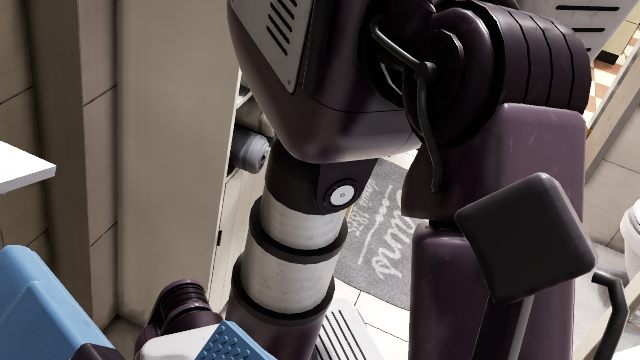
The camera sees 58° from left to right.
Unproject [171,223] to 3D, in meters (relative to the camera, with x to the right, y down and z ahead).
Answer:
(-0.365, 0.107, 1.420)

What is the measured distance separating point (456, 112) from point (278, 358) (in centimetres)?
63.5

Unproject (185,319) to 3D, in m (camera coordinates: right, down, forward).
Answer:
(-0.257, 0.267, 1.104)

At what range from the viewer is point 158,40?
1.139 meters

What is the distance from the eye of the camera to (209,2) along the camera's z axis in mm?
1053

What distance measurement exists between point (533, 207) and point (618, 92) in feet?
8.317

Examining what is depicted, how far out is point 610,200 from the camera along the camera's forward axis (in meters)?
2.385

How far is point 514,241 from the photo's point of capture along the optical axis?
12.7 centimetres

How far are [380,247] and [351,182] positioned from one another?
1531mm

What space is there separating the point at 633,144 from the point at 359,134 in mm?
2065

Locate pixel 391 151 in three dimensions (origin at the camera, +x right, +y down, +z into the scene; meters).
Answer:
(0.073, -0.029, 0.588)

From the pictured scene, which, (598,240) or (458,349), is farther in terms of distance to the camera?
(598,240)

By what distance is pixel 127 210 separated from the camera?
1.453 meters

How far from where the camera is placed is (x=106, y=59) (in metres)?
1.176

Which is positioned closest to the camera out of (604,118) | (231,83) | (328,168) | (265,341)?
(328,168)

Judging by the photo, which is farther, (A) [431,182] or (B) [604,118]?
(B) [604,118]

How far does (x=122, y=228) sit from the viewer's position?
1.499 m

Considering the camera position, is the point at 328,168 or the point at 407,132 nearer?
the point at 407,132

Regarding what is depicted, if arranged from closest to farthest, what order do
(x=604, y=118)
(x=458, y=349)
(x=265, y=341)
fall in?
1. (x=458, y=349)
2. (x=265, y=341)
3. (x=604, y=118)

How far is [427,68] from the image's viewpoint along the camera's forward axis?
0.385 m

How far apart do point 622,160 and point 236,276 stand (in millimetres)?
1934

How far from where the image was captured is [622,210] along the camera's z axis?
239.0cm

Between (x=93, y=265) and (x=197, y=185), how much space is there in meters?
0.392
